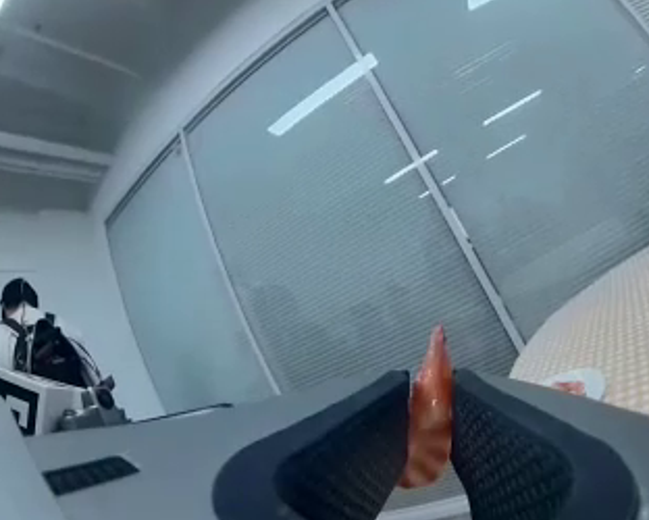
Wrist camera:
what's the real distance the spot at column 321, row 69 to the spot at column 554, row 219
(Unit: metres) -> 1.196 m or so.
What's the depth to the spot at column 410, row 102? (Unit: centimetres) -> Roughly 111.8 cm from the viewpoint.
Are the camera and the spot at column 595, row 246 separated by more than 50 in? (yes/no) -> no
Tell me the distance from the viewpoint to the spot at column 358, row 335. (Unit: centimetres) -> 130.0 cm or so.
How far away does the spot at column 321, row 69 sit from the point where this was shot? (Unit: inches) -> Its depth is about 51.9 in.
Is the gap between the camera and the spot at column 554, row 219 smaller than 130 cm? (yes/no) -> yes
